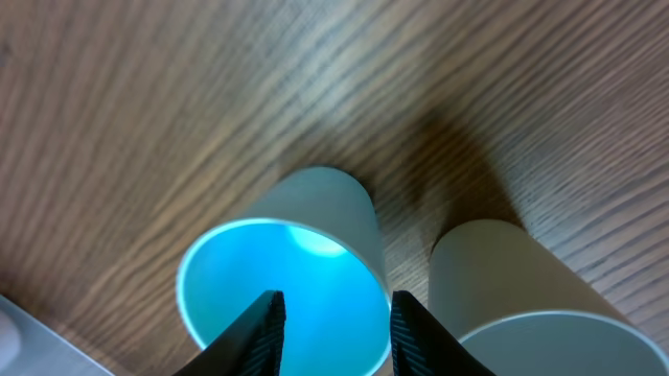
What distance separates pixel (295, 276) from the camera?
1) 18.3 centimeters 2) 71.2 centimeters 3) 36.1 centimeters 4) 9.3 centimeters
1
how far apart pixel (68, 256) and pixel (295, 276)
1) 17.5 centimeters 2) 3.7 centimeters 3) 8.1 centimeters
1
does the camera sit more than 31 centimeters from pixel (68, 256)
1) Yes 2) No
2
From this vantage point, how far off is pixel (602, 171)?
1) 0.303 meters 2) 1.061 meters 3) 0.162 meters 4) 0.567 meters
3
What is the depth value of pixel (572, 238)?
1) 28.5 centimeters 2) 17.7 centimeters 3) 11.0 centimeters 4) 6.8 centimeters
2
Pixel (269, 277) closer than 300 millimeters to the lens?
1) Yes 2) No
1
